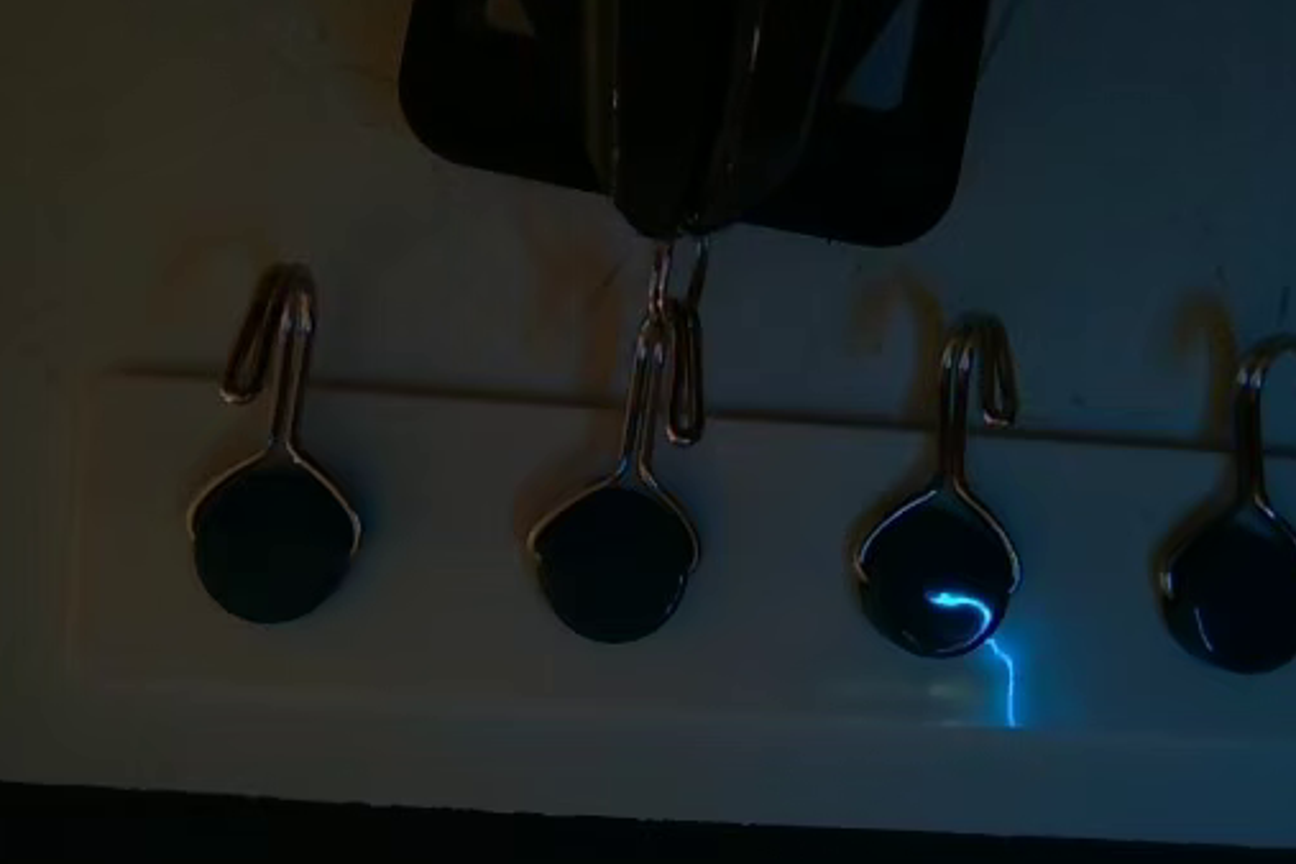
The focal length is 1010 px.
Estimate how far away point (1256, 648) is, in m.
0.135
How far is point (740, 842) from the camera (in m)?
0.137
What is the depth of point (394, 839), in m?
0.134
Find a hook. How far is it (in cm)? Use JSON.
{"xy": [980, 341], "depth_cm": 13.2}
